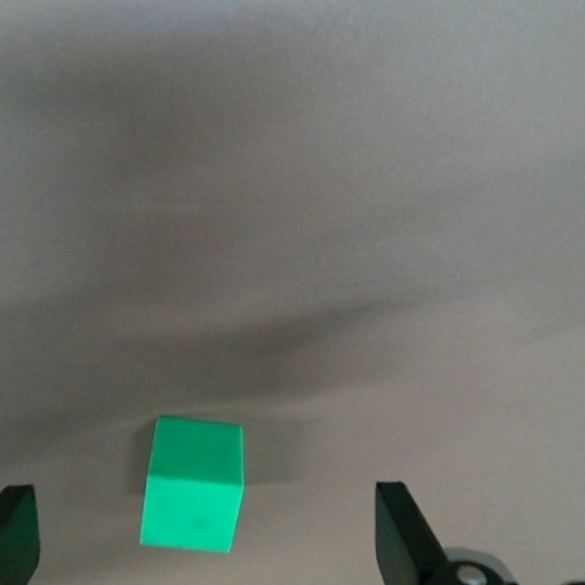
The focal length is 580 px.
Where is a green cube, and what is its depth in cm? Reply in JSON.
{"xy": [197, 459], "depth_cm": 22.4}
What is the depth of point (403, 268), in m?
0.21
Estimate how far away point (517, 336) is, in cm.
22.7
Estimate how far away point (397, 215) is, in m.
0.20
